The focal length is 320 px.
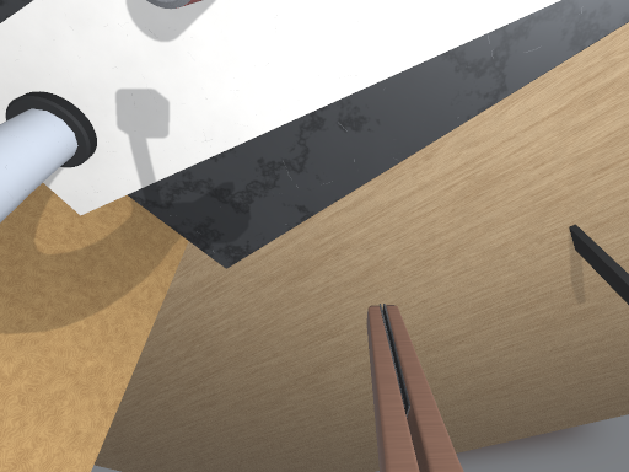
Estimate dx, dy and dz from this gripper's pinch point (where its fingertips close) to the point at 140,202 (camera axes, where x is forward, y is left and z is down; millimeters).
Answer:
(353, 284, -79)

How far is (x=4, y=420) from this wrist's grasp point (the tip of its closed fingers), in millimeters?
553

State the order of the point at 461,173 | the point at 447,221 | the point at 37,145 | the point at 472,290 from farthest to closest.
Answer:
the point at 472,290, the point at 447,221, the point at 461,173, the point at 37,145

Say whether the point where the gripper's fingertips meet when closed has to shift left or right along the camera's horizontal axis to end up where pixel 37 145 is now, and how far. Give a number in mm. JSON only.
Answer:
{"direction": "left", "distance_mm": 314}

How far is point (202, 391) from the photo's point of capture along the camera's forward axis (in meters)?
2.518

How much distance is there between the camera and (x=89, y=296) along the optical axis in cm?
56.6

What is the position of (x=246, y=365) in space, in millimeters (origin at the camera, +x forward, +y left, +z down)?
(2278, 489, 929)

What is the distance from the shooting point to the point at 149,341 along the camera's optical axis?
204.7 cm

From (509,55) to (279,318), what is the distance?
177.5cm

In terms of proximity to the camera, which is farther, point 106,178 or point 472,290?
point 472,290

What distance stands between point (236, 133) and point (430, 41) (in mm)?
250

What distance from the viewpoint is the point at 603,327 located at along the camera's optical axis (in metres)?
2.078

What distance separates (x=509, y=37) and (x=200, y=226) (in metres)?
0.471

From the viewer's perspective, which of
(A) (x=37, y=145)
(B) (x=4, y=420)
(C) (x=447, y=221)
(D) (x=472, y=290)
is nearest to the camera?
(A) (x=37, y=145)

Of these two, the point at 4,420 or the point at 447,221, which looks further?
the point at 447,221

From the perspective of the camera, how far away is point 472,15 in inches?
13.18

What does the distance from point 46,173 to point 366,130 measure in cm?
37.1

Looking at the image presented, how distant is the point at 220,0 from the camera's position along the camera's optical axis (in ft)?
1.054

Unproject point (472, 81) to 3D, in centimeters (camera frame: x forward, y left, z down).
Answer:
(37.7, -18.7, -18.3)

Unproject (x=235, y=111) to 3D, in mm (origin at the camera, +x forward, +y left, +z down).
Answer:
(392, 98, -154)

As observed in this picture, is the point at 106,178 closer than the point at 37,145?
No

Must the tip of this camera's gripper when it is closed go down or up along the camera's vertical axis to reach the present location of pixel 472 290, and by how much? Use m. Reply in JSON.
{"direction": "down", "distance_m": 0.282}

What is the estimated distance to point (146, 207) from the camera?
0.480m

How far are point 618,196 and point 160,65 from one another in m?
1.851

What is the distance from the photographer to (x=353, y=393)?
2.614 metres

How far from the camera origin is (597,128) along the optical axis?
1207 millimetres

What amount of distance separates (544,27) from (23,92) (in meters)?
0.593
